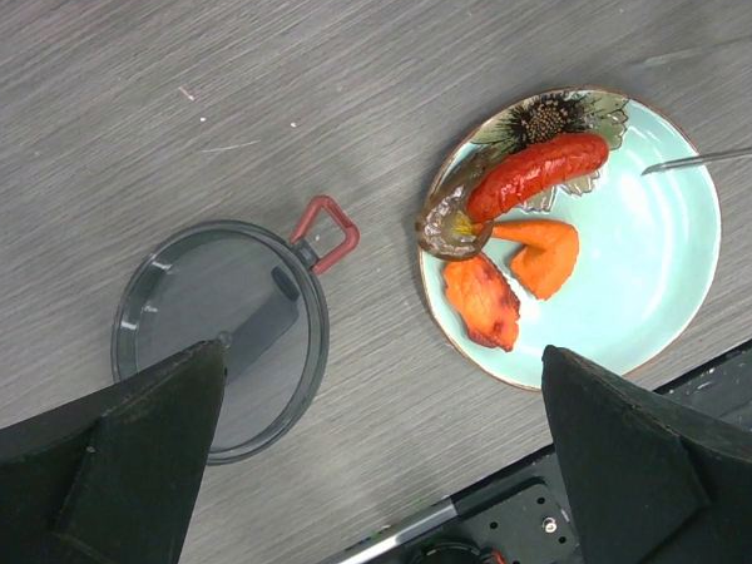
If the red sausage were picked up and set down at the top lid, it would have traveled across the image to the left.
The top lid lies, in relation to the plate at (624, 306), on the left side of it in the image.
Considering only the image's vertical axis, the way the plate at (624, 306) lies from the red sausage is down.
